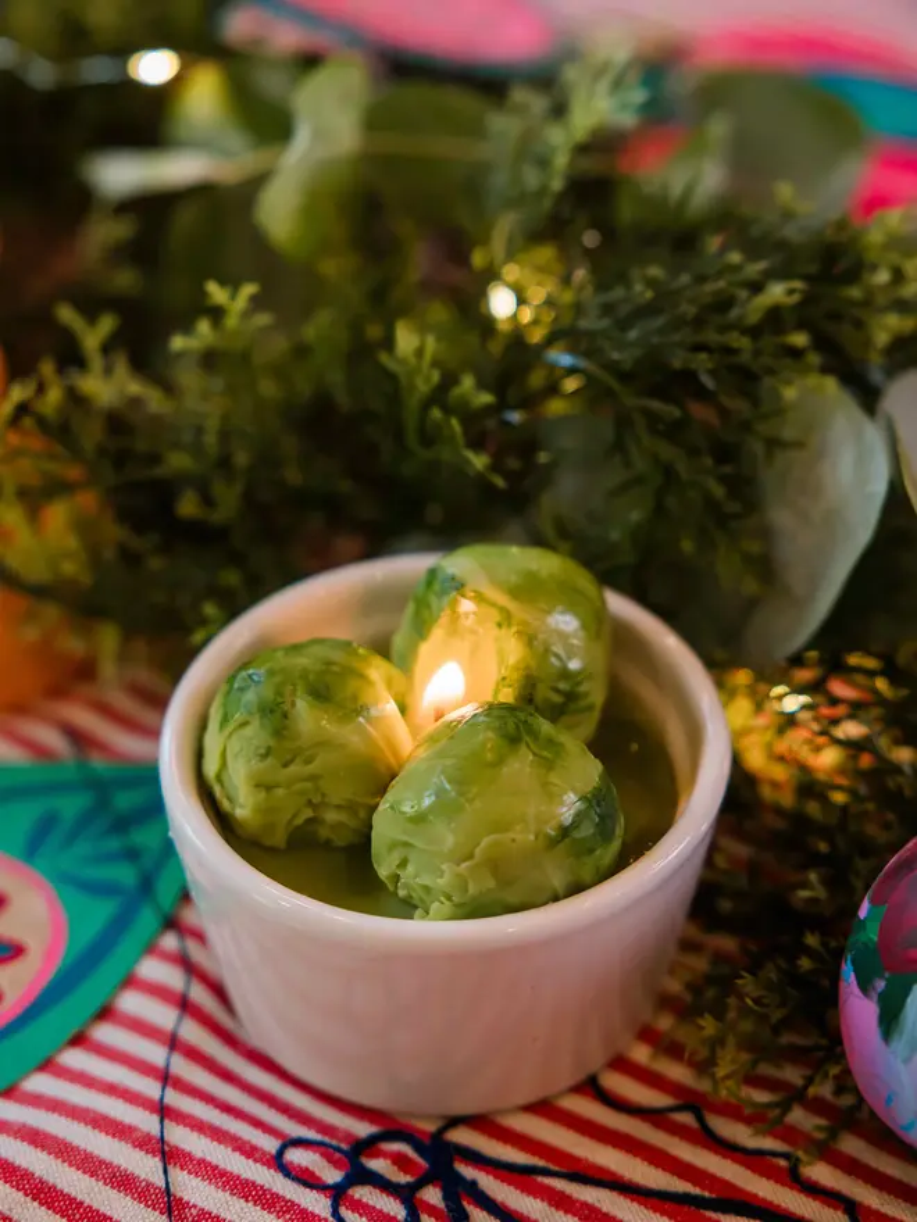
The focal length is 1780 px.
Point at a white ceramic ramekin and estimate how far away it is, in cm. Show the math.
Pixel: (443, 971)
Edges: (185, 867), (681, 925)
Span in the image = √((681 − 185)² + (925 − 867)²) = 499 px
Physical span ≈ 7.9 cm
Distance from the camera = focal length × physical span ÷ span in the image = 1780 × 7.9 ÷ 499 = 28.2 cm
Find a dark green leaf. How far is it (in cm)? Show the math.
Pixel: (785, 136)
Edges: (699, 79), (856, 182)
Span in the image = √((856 − 699)² + (182 − 79)²) = 188 px
Physical span ≈ 4.6 cm
Distance from the camera = focal length × physical span ÷ span in the image = 1780 × 4.6 ÷ 188 = 43.6 cm
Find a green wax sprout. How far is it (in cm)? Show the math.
Pixel: (495, 818)
Edges: (373, 846), (614, 790)
Span in the image = √((614 − 373)² + (846 − 790)²) = 247 px
Physical span ≈ 3.7 cm
Distance from the camera = focal length × physical span ÷ span in the image = 1780 × 3.7 ÷ 247 = 26.7 cm
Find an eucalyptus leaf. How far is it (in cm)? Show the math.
Pixel: (814, 515)
Edges: (778, 657), (845, 393)
Span in the image = √((845 − 778)² + (657 − 393)²) = 272 px
Physical span ≈ 4.9 cm
Distance from the camera = focal length × physical span ÷ span in the image = 1780 × 4.9 ÷ 272 = 32.1 cm
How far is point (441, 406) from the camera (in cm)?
33.2
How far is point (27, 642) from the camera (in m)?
0.368
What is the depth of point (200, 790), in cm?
29.4
